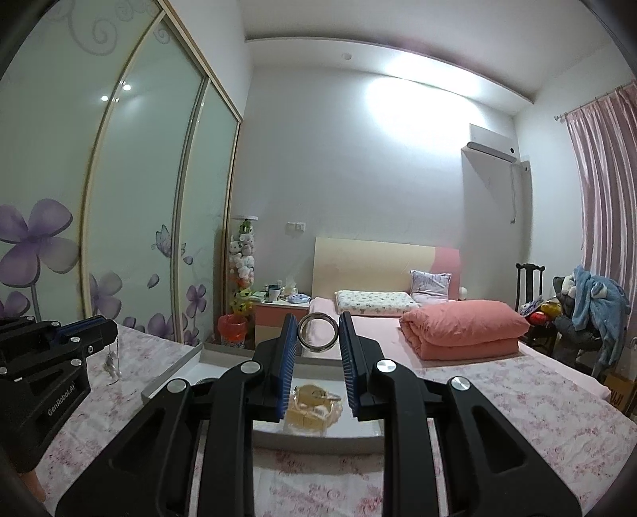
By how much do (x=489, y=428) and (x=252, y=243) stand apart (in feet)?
7.271

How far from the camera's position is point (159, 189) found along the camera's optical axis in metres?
1.205

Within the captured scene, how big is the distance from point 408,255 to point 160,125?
2255mm

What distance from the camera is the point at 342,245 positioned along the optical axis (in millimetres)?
2243

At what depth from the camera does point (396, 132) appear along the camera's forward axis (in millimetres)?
2262

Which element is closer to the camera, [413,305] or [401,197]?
[413,305]

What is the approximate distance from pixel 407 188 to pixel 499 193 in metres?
1.276

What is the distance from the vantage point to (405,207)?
228.2cm

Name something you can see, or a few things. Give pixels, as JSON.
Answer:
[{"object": "silver bangle", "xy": [319, 332]}]

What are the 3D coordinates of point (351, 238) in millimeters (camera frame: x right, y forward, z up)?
(309, 2294, 192)

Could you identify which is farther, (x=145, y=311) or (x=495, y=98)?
(x=495, y=98)

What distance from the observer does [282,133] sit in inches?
89.59

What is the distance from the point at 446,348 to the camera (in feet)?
3.458

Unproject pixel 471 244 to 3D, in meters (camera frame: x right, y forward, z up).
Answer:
(1.655, 2.280, 0.151)

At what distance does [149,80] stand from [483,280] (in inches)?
131.61

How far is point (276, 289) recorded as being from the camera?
2116 mm

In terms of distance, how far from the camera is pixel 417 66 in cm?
195.6

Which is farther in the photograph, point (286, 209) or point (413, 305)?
point (286, 209)
